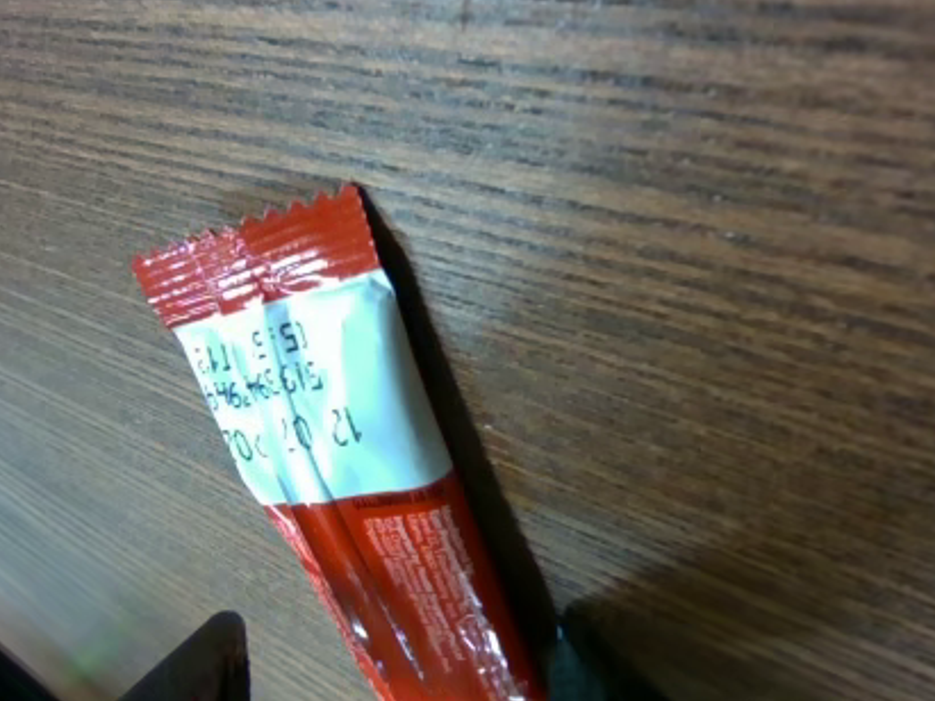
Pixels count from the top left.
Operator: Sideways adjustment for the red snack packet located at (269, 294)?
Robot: 1.4 cm to the left
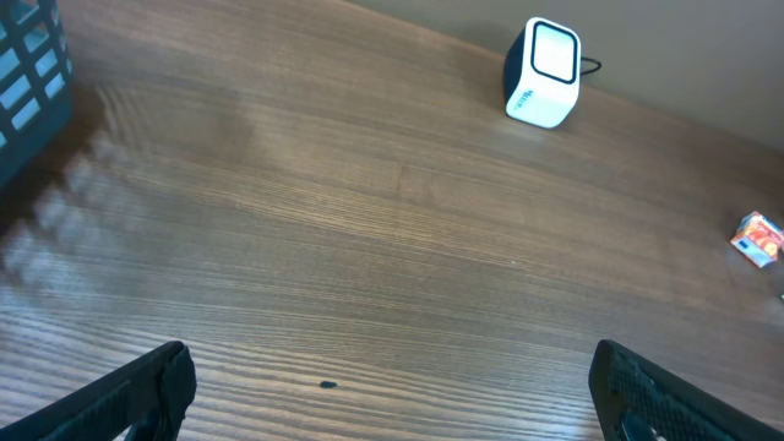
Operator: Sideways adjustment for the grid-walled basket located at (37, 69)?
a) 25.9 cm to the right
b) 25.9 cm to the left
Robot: b
